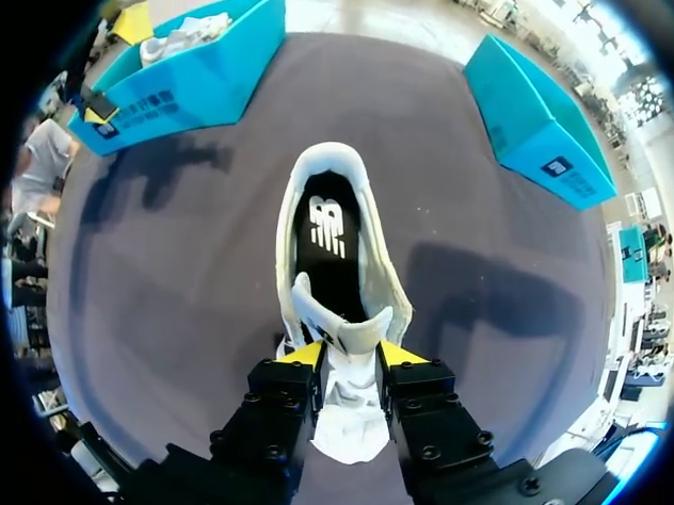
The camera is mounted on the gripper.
What's the depth of point column 376, row 123 in this frame? Give it in centimetres. I'd say 27.1 cm.
Point column 219, row 318 vs point column 536, row 225: is the first one nearer the camera? yep
Give me the range from the camera to point column 510, row 205. Give it in centimetres. Roughly 27.1 cm from the viewpoint.
Where along the depth axis is point column 443, row 214, counting from the camera? Give it in centimetres. Point column 443, row 214 sits about 25.4 cm away.
distance camera point column 191, row 173
Give it in centimetres. Approximately 23.7 cm.
From the camera, how far is point column 242, row 110? Give it in centimetres. Estimated at 25.1 cm.
Checking: how far is point column 510, row 205 from point column 376, row 123? Give it in centimetres. It comes to 24.1 cm.
